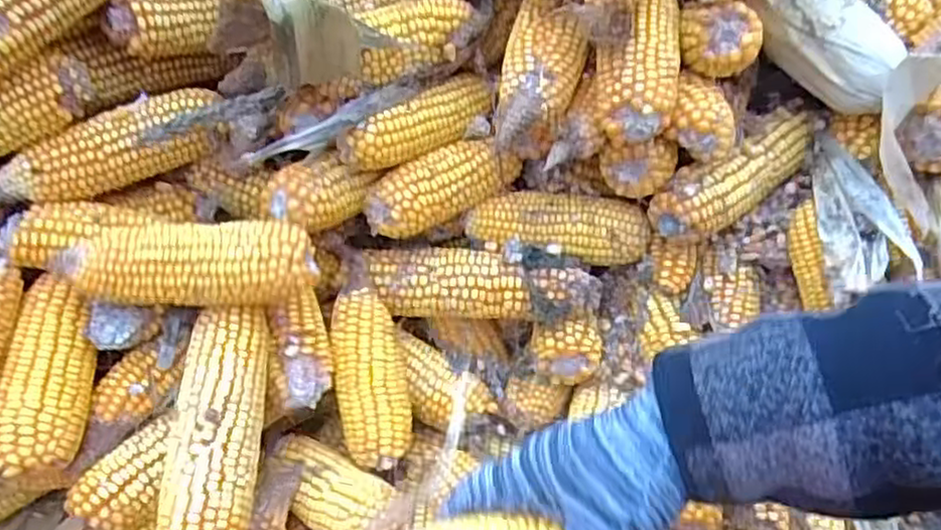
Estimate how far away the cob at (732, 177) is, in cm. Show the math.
Edges: (652, 226), (817, 126)
True size ≈ 14.7 cm
Size in pixels = √((817 − 652)² + (226 − 126)²) = 193 px
Focal length ≈ 730 px
Depth = focal length × true size / size in pixels = 730 × 14.7 / 193 = 55.6 cm
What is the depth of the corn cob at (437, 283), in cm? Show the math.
Edges: (373, 283), (526, 283)
True size ≈ 11.9 cm
Size in pixels = 526 − 373 = 153 px
Depth = focal length × true size / size in pixels = 730 × 11.9 / 153 = 56.8 cm
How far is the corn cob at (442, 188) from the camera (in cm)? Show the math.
Edges: (368, 225), (519, 157)
True size ≈ 12.5 cm
Size in pixels = √((519 − 368)² + (225 − 157)²) = 166 px
Depth = focal length × true size / size in pixels = 730 × 12.5 / 166 = 55.0 cm
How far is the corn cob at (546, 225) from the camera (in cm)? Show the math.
Edges: (465, 215), (651, 238)
True size ≈ 14.5 cm
Size in pixels = √((651 − 465)² + (238 − 215)²) = 187 px
Depth = focal length × true size / size in pixels = 730 × 14.5 / 187 = 56.6 cm
